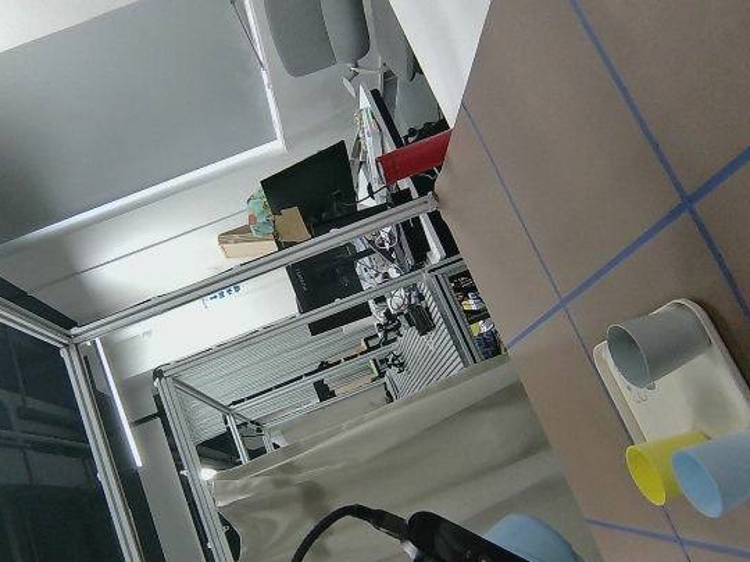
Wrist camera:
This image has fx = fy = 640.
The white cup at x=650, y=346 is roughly 6cm across.
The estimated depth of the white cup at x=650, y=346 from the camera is 68cm.
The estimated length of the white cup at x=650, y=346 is 10cm.
